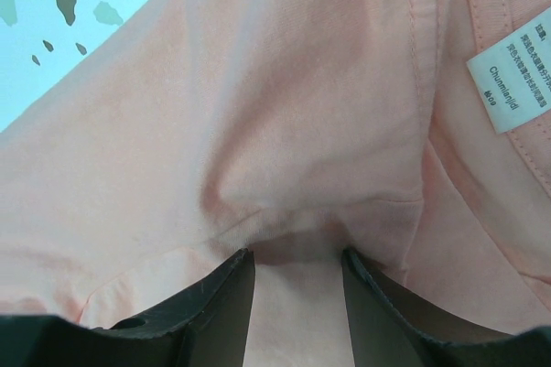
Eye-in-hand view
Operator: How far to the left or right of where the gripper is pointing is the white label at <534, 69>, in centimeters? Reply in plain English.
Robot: The side offset from the fingertips to the white label at <534, 69> works out to 7 cm to the right.
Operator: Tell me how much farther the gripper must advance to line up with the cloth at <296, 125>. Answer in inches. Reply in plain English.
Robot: In the gripper's forward direction, the gap from the tips to the cloth at <296, 125> measures 1 in.
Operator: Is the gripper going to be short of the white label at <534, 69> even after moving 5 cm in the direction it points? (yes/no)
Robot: no
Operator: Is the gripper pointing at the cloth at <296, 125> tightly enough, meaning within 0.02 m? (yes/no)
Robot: no
